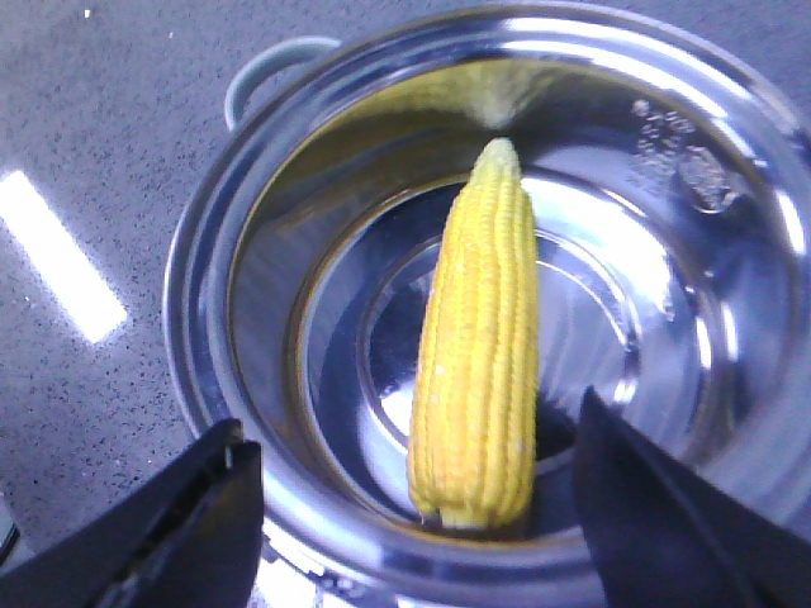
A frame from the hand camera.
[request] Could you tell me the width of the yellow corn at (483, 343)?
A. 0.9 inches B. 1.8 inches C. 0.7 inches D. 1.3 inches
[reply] B
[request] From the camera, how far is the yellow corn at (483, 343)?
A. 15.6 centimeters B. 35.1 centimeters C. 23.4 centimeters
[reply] C
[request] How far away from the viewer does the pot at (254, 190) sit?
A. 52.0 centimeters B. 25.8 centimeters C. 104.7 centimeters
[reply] B
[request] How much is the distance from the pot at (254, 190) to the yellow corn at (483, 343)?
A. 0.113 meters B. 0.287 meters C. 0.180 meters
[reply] A
